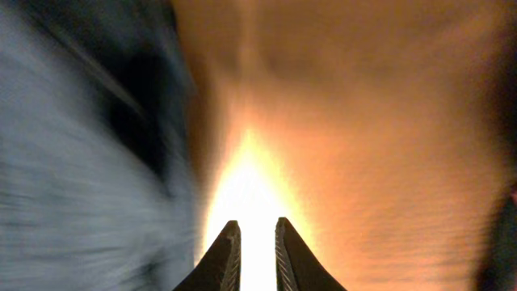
On which side, left or right, of the fingers is the blurred blue cloth near (73, 162)? Left
How much distance separates the camera from the blurred blue cloth near (73, 162)? Write numbers in words. Seventeen centimetres
